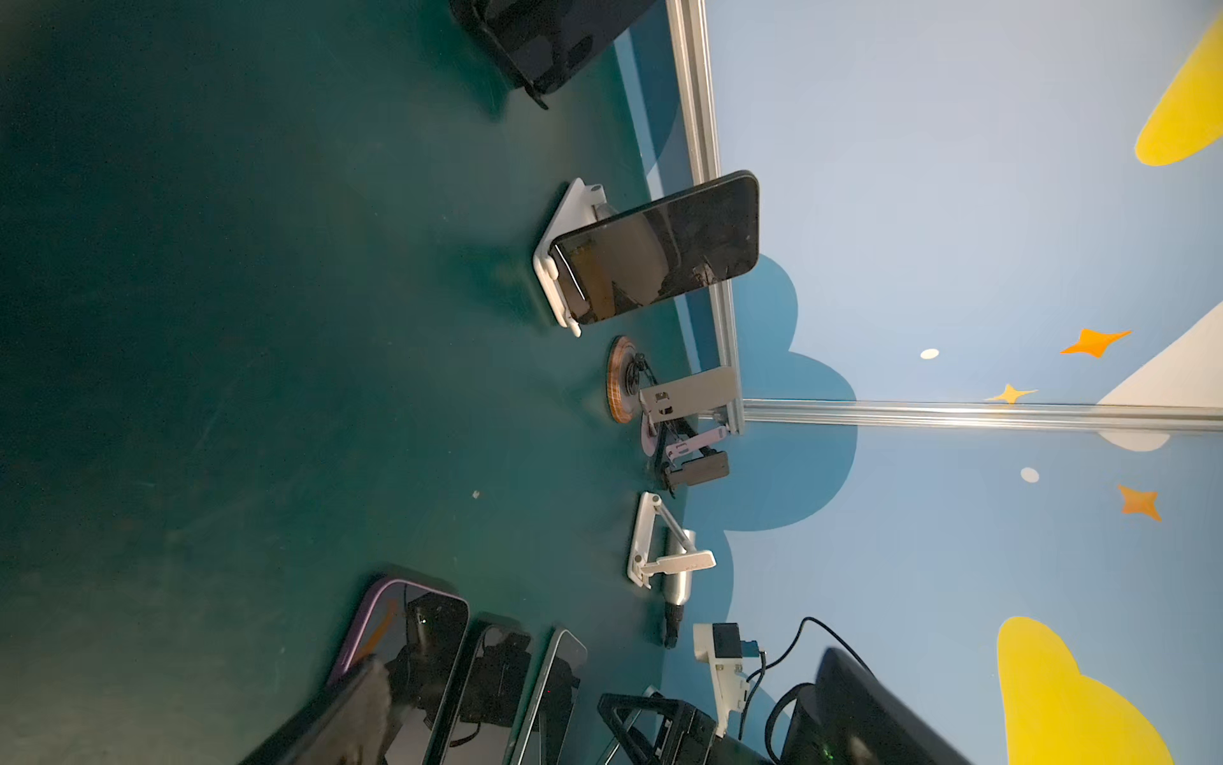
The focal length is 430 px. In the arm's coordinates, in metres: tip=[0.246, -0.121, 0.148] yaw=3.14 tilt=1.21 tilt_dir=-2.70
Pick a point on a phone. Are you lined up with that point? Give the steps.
Phone: pixel (677, 245)
Spot straight below the gripper: (226, 578)
Offset right in the picture ≈ 0.207 m
Offset up in the picture ≈ 0.151 m
Picture right, in the arm's axes = (cos(yaw), sin(yaw)) = (cos(3.14), sin(3.14)) = (-1.000, 0.002)
Picture up, in the arm's axes = (-sin(yaw), cos(yaw)) = (-0.002, -1.000)
Move = offset right × picture right + offset up × picture up = 0.207 × (-1.000, 0.002) + 0.151 × (-0.002, -1.000) = (-0.207, -0.151) m
New position = tip + move = (0.246, -0.121) + (-0.207, -0.151) = (0.039, -0.272) m
Distance to move = √((-0.207)² + (-0.151)²) = 0.256 m
Lined up (within 0.02 m)? 0.256 ≥ 0.02, so no
